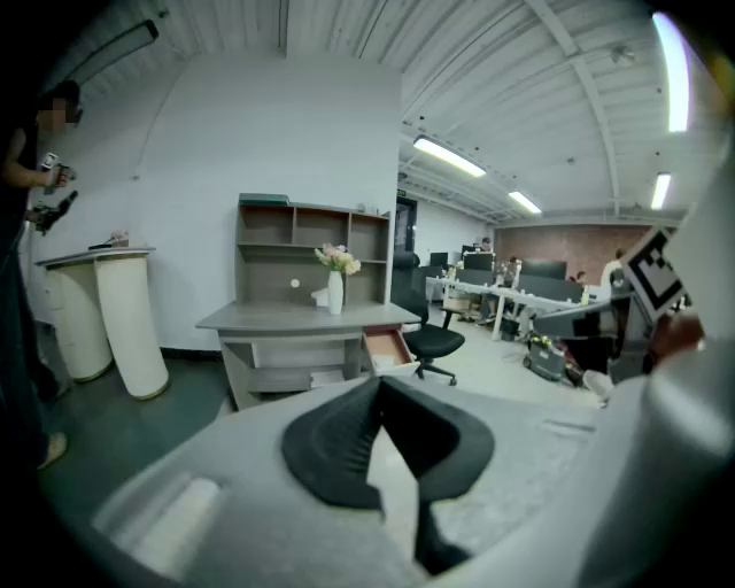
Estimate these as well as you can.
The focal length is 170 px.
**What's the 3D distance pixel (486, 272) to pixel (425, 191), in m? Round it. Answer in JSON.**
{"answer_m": 2.4}

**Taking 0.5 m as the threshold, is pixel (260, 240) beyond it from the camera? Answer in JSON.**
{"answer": true}

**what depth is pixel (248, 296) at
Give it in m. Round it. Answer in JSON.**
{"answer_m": 0.9}

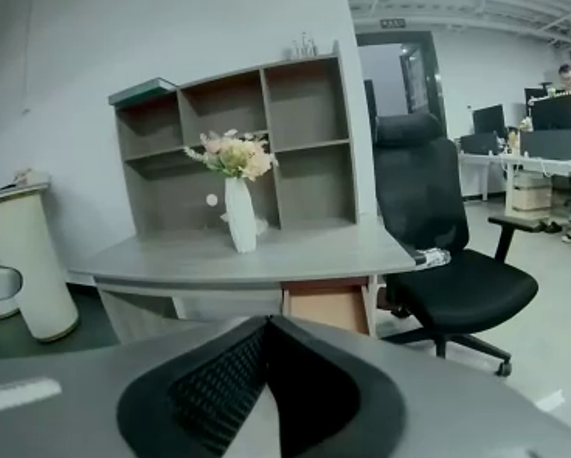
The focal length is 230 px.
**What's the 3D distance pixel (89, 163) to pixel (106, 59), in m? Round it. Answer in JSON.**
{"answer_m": 0.5}

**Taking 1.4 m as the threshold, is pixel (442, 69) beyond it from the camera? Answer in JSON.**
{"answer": true}

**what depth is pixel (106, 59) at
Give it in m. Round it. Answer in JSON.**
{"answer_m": 0.8}

